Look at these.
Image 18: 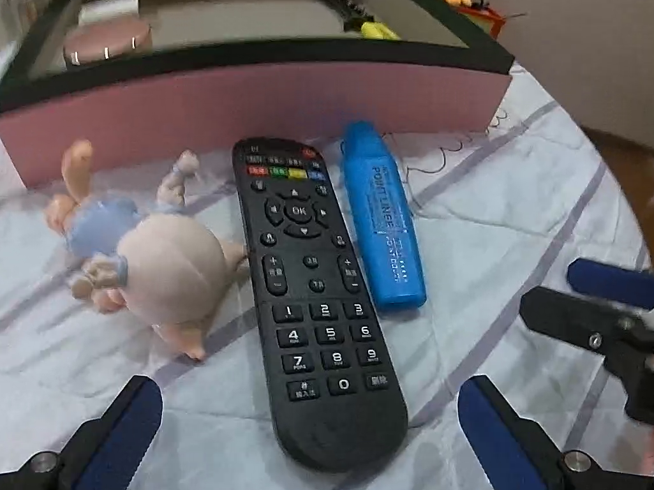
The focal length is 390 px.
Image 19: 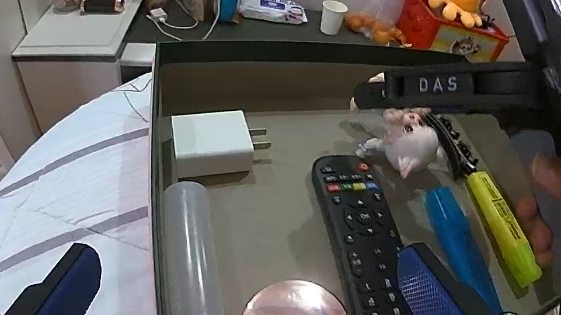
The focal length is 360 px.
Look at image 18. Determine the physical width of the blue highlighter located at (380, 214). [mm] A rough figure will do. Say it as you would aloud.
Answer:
twenty-six millimetres
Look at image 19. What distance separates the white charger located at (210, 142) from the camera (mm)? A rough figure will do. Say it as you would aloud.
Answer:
two hundred twenty-three millimetres
